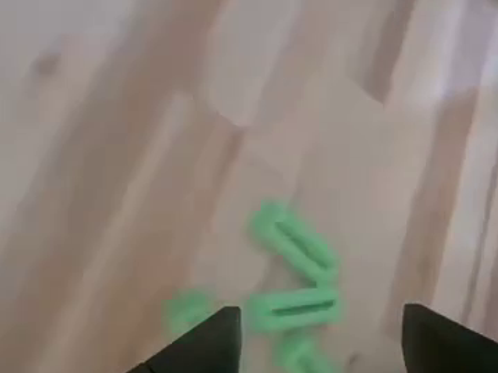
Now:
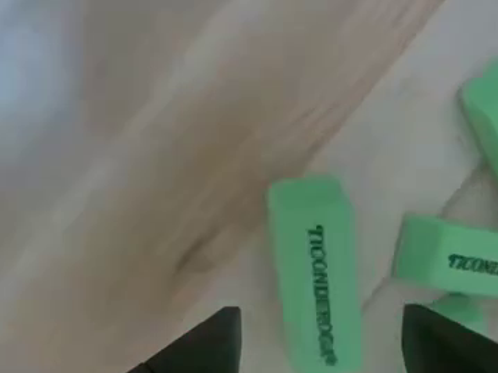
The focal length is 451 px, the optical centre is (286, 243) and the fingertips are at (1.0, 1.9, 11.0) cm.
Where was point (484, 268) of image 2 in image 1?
[295, 311]
